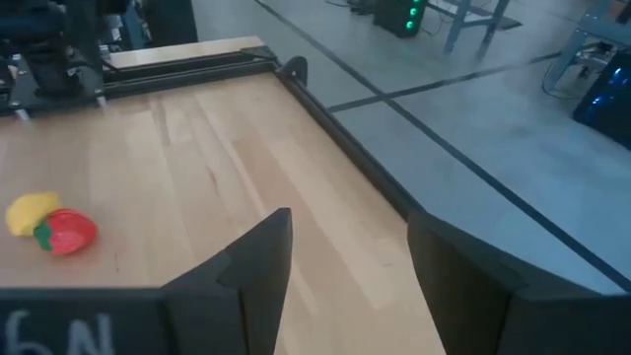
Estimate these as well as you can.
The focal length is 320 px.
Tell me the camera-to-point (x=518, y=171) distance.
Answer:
5.9 ft
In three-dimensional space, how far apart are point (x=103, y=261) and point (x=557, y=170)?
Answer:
7.2 ft
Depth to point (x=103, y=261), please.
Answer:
1.1 ft
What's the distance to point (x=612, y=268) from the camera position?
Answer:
4.5 ft
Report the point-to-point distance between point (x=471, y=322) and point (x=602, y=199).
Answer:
7.1 ft
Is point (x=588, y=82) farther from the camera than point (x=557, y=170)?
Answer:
yes
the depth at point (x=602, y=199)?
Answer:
5.5 ft
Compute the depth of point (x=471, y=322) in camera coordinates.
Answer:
0.2 ft
